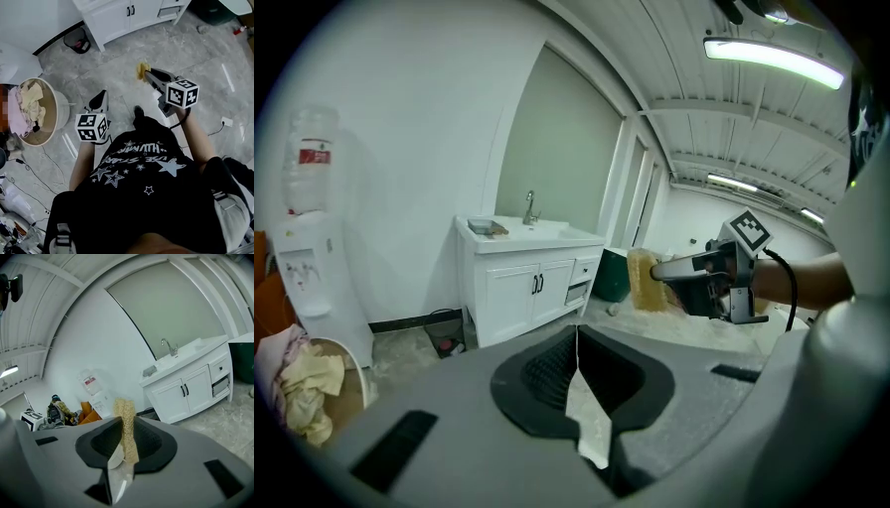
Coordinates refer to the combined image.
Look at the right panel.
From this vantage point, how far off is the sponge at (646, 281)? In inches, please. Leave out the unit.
8.5
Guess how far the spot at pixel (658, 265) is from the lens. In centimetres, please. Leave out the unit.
21.0
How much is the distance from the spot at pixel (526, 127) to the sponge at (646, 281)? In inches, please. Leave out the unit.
57.1
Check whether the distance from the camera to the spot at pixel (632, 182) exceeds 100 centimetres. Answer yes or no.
Yes.
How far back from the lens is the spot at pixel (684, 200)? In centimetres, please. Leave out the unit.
386.9
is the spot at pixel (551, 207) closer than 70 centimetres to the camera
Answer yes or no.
No.
